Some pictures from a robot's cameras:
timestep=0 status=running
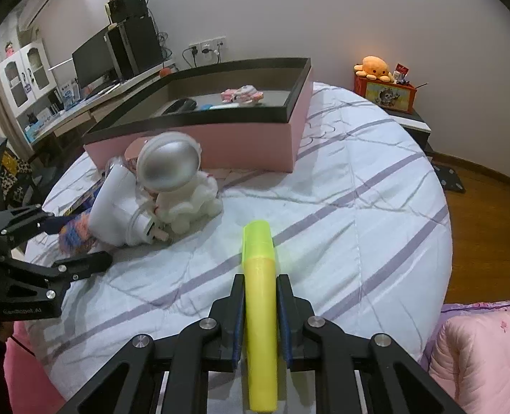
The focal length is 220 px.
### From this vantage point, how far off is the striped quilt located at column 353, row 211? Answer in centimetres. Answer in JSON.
{"estimate_cm": 14.4}

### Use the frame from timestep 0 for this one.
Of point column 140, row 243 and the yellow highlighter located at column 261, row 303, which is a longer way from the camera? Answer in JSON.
{"estimate": "point column 140, row 243"}

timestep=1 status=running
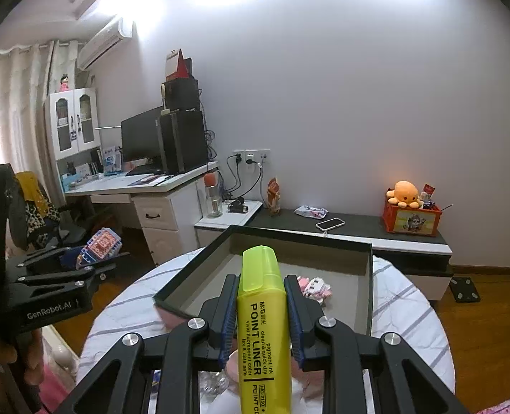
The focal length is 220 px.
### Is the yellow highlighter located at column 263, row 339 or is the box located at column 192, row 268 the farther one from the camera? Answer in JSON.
{"estimate": "box"}

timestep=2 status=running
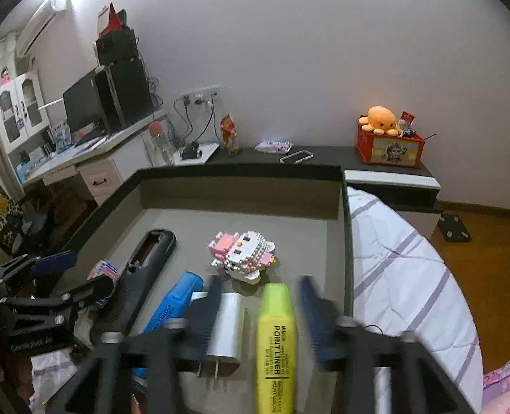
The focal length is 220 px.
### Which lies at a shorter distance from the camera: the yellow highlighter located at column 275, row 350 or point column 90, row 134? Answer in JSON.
{"estimate": "yellow highlighter located at column 275, row 350"}

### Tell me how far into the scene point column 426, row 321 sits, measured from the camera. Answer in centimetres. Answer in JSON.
{"estimate_cm": 11.9}

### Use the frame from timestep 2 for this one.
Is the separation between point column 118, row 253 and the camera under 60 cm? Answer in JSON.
{"estimate": true}

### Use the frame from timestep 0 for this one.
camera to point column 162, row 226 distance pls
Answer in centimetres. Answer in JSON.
{"estimate_cm": 15.2}

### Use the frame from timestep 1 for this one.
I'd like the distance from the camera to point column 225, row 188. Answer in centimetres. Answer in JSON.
{"estimate_cm": 152.8}

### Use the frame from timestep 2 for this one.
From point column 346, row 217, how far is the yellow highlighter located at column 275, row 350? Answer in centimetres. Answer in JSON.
{"estimate_cm": 11.3}

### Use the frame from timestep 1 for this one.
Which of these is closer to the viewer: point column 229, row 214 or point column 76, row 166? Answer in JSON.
{"estimate": "point column 229, row 214"}

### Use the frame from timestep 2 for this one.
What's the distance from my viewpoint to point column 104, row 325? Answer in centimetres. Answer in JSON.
{"estimate_cm": 14.4}

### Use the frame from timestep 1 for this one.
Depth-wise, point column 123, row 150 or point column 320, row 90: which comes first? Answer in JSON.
{"estimate": "point column 320, row 90"}

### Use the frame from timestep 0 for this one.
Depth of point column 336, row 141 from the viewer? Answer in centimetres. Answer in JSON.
{"estimate_cm": 20.4}

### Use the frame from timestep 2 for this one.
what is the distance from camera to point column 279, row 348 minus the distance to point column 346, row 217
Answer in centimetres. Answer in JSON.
{"estimate_cm": -4.7}

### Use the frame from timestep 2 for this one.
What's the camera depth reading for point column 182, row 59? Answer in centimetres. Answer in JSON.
{"estimate_cm": 97.5}

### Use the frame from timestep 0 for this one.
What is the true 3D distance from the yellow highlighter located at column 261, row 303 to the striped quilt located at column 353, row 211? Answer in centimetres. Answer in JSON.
{"estimate_cm": 9.4}

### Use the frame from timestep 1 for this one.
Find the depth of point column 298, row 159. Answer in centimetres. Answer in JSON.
{"estimate_cm": 129.6}

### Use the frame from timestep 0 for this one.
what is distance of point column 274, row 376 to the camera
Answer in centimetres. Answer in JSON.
{"estimate_cm": 7.4}

